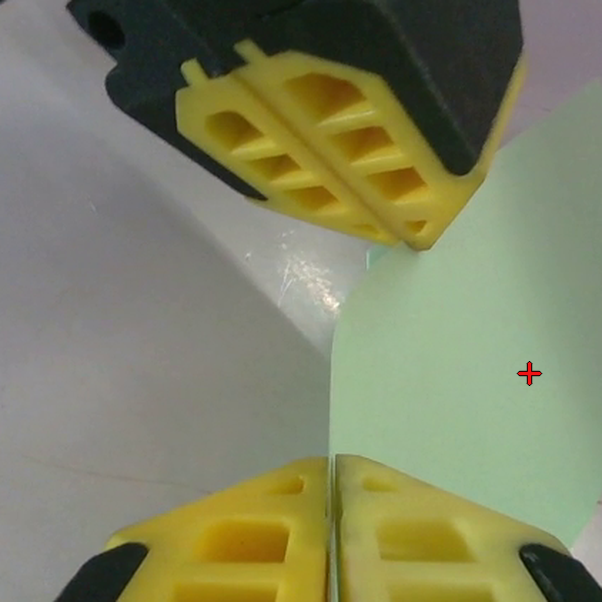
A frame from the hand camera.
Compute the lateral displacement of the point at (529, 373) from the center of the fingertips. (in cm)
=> right: 5.9 centimetres
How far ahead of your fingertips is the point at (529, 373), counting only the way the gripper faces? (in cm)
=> 7.0 centimetres
